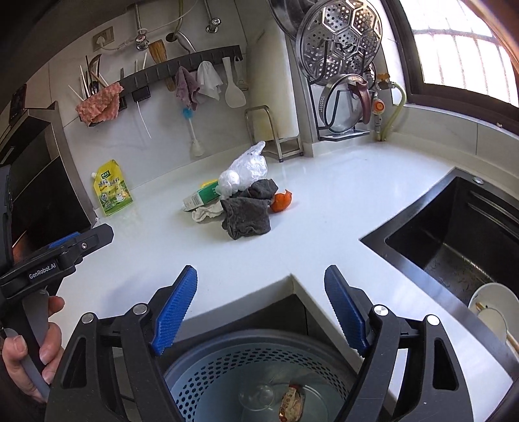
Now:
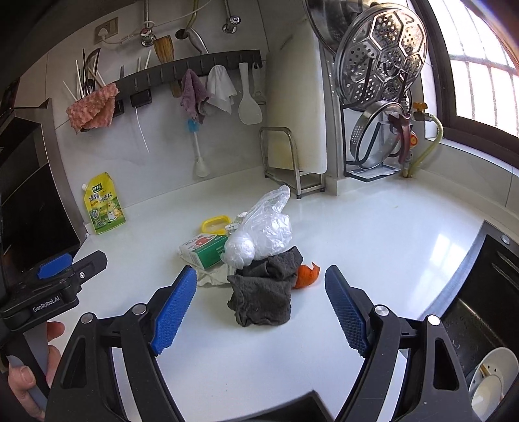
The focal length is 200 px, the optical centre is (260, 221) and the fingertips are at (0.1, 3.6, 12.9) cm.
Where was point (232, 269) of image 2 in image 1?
[224, 199]
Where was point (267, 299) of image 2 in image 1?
[250, 211]
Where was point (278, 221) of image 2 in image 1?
[255, 159]
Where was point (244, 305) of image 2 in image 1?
[233, 218]
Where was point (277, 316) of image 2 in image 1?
[258, 222]
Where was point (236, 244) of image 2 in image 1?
[225, 174]
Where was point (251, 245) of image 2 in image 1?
[236, 175]
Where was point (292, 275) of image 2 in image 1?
[270, 198]
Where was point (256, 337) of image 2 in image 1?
[244, 244]
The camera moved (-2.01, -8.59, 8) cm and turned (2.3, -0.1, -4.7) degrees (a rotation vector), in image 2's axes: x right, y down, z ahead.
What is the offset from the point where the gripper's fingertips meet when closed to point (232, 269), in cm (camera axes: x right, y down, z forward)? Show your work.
Same point in image 1: (224, 199)
Lens distortion: small
Without the rotation = (224, 199) rotated by (-2.3, 0.1, 4.7) degrees = (226, 204)
Shift in y = 204 - 269 = -65 px
Pixels from centre = 204 - 221 = -17 px
Depth = (focal length · move down - pixels from centre · move ahead) / shift = (200 · (-8.59) - (-17) · 8) / (-65) = (-1718 - (-136)) / (-65) = -1582 / (-65) = 24.3 cm
Right of the camera ≈ -3.5 cm
Down from the camera ≈ 6.0 cm
Offset = (right, down, depth) - fingertips = (-3.5, 6.0, 24.3) - (0.1, 3.6, 12.9) = (-3.6, 2.4, 11.4) cm
Between the fingers? no
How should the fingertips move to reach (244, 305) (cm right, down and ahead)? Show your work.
Same point in image 1: (233, 218)
Lens distortion: too large to triangulate
Estimated depth ≈ 20.1 cm
Right of the camera ≈ -1.8 cm
Down from the camera ≈ 9.1 cm
Offset = (right, down, depth) - fingertips = (-1.8, 9.1, 20.1) - (0.1, 3.6, 12.9) = (-1.9, 5.5, 7.2) cm
Between the fingers? no
